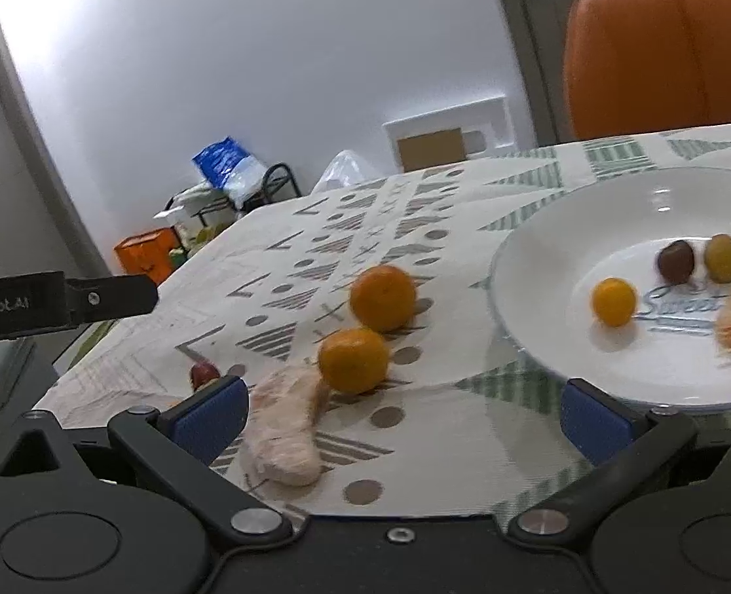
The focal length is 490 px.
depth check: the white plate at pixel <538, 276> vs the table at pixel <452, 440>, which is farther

white plate

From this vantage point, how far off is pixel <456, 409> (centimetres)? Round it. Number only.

23

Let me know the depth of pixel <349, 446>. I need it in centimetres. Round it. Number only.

24

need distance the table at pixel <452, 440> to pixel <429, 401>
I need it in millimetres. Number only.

30

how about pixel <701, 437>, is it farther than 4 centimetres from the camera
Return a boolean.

True

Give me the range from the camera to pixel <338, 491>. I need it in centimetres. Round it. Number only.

21

